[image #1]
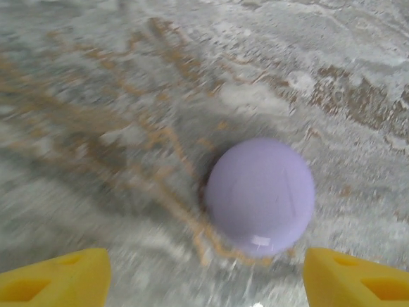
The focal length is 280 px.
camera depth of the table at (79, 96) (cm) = 10.3
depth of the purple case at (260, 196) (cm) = 10.8
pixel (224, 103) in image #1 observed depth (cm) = 12.6
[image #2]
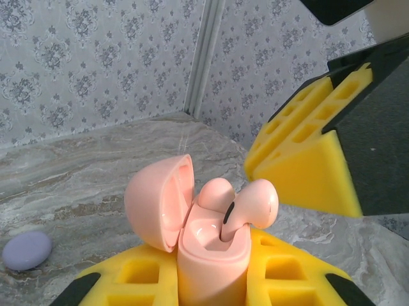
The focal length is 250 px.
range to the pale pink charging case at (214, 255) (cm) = 6.0
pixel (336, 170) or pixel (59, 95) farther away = pixel (59, 95)
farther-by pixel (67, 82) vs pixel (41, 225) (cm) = 16.4
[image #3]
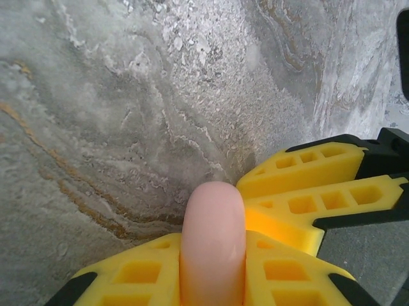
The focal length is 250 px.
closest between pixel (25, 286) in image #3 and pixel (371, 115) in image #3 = pixel (25, 286) in image #3
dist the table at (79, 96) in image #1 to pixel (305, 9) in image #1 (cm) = 11.9
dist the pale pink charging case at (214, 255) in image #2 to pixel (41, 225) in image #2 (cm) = 37.7
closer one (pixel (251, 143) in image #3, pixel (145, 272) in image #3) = pixel (145, 272) in image #3
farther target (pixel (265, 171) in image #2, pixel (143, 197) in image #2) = pixel (265, 171) in image #2
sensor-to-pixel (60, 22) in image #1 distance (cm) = 10.1
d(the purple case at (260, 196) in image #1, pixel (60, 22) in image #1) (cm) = 10.0
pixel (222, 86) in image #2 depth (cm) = 77.6
